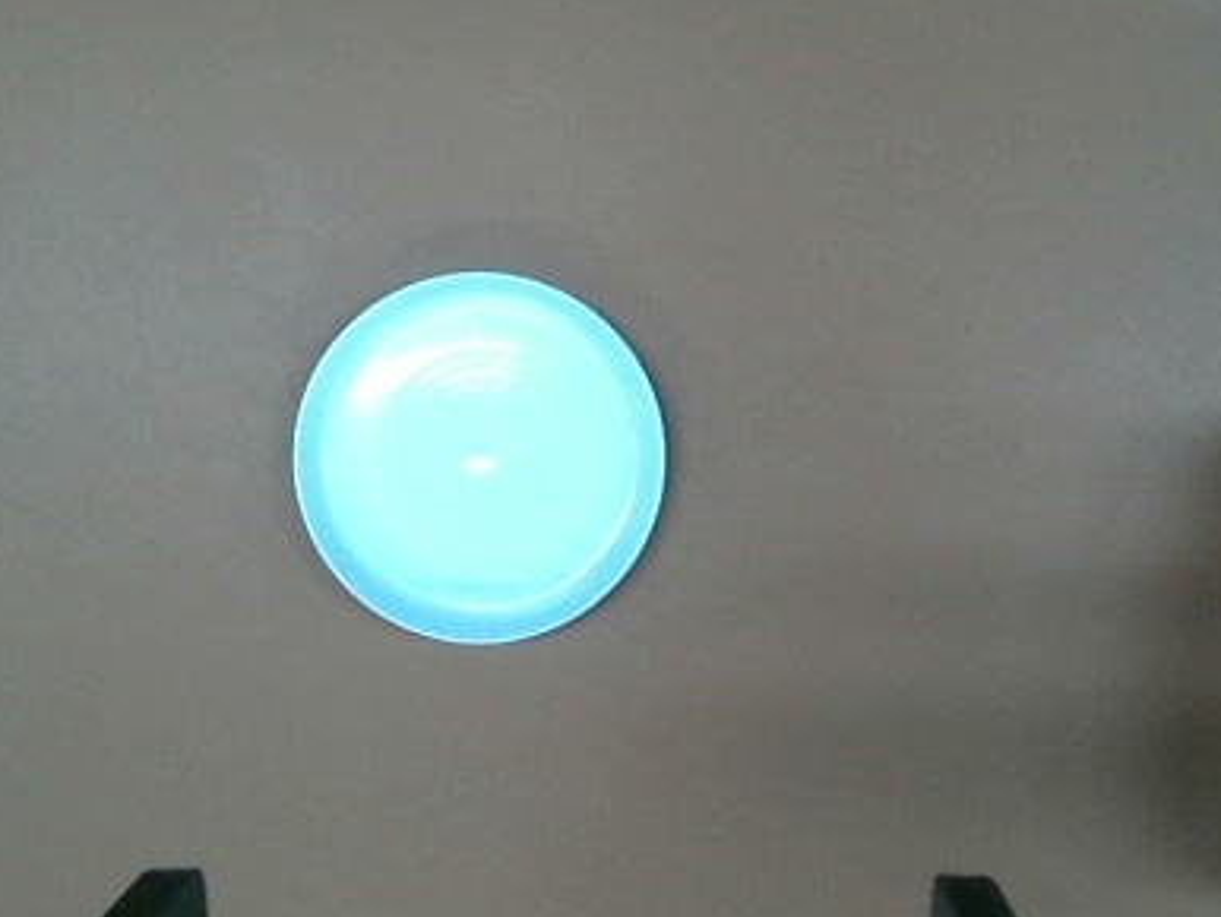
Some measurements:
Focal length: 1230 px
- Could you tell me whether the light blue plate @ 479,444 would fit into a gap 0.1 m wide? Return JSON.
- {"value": false}
